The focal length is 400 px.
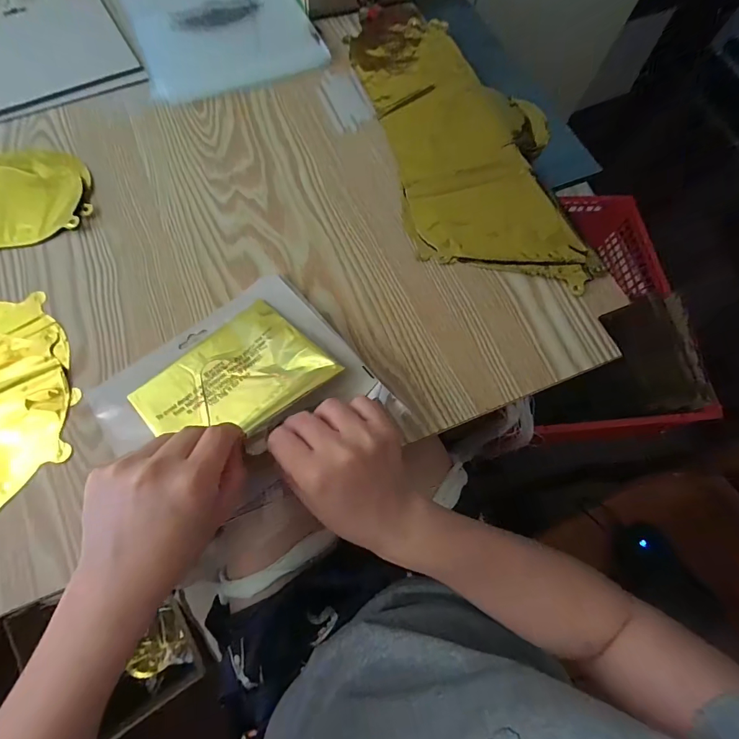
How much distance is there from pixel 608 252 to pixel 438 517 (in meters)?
0.816

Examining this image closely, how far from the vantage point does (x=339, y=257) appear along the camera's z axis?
40.1 centimetres

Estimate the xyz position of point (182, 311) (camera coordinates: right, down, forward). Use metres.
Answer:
(-0.175, -0.055, 0.369)

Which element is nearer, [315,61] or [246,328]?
[246,328]

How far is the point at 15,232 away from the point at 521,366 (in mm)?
502

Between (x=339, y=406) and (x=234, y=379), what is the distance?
10.0cm

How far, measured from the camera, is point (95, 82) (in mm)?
468

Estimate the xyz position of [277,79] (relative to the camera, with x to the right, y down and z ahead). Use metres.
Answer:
(-0.113, -0.356, 0.485)

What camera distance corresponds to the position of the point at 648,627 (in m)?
0.293

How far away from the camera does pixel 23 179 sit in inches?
16.05

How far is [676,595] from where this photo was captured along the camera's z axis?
619 millimetres

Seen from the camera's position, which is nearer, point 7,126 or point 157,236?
point 157,236

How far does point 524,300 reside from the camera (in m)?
0.397

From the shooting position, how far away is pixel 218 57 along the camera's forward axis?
19.20 inches

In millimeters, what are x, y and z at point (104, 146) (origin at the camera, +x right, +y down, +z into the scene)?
(-291, -245, 431)

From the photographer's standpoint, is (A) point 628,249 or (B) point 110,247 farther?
(A) point 628,249

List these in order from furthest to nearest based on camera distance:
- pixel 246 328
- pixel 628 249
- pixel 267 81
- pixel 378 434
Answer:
pixel 628 249, pixel 267 81, pixel 246 328, pixel 378 434

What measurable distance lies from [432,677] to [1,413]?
40.0 centimetres

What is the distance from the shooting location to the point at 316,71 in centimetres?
49.3

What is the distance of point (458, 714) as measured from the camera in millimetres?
259

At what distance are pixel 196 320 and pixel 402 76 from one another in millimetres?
401

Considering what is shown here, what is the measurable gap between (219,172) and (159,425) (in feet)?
0.940

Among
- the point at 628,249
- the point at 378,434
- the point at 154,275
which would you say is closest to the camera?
the point at 378,434
